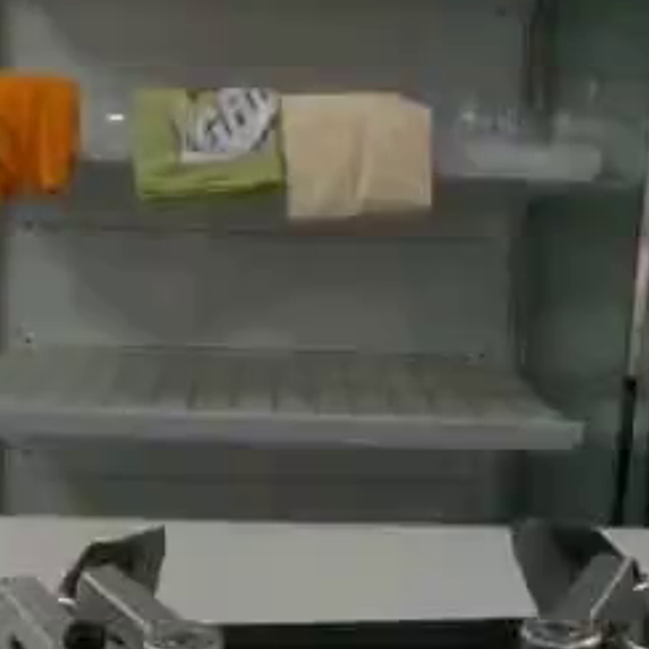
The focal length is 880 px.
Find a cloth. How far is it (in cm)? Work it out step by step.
Location: (3, 118)
Endpoints: (3, 75), (3, 198)
Size in the image = 198 − 75 = 123 px
Physical size ≈ 15.2 cm
Depth = focal length × physical size / size in the image = 880 × 15.2 / 123 = 108.7 cm
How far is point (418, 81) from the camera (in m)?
1.50
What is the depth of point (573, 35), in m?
1.34
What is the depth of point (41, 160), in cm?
110.2
